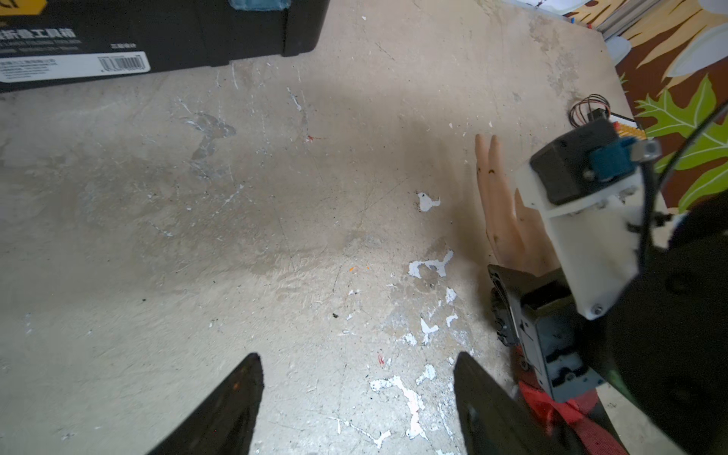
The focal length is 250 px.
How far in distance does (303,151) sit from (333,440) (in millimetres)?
239

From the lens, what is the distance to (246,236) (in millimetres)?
217

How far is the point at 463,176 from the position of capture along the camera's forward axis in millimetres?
321

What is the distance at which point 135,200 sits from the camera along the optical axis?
19.6 cm

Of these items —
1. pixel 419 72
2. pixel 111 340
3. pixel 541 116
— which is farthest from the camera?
pixel 541 116

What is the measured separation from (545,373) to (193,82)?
1.134 feet

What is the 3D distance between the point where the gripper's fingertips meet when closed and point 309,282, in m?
0.140

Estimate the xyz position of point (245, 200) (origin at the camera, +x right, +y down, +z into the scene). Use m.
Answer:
(-0.102, -0.019, 0.223)

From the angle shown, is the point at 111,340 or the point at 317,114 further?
the point at 317,114

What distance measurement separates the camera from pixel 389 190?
10.93 inches

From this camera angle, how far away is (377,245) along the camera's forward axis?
10.18 inches

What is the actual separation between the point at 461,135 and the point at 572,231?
8.67 inches

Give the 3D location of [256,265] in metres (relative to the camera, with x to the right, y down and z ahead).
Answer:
(-0.089, 0.033, 0.215)

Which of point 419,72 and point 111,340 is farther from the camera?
point 419,72

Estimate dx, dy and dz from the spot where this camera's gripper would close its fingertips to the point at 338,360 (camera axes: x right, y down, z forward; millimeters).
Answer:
(-21, 61, 127)

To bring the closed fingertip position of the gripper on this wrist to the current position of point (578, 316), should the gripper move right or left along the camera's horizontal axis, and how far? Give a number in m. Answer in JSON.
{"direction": "right", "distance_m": 0.128}

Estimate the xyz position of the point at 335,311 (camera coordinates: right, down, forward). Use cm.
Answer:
(-2.4, 7.4, 23.0)

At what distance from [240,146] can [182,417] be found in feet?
0.657

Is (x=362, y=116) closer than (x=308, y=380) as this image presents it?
No

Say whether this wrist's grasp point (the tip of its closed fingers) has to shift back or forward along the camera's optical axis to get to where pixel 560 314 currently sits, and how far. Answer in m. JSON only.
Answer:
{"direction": "forward", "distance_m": 0.054}

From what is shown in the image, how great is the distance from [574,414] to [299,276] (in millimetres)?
260

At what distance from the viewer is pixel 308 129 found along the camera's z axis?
25.9 cm

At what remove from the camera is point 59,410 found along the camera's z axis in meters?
0.159

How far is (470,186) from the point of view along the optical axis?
0.320 m

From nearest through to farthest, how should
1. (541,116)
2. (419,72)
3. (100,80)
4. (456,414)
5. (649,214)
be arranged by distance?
(649,214) < (100,80) < (456,414) < (419,72) < (541,116)

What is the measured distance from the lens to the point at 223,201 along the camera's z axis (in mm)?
217

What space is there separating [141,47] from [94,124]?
0.067m
